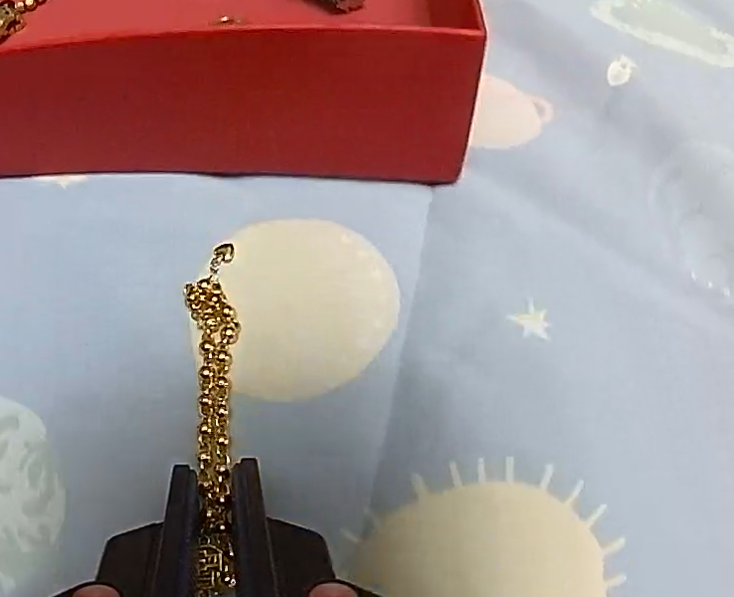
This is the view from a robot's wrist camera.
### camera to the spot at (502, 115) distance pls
180 millimetres.

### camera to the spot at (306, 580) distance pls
86 millimetres.

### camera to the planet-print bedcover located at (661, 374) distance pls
142 millimetres.

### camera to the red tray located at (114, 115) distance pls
143 millimetres.

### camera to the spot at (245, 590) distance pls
82 millimetres.

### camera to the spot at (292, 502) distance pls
123 millimetres.

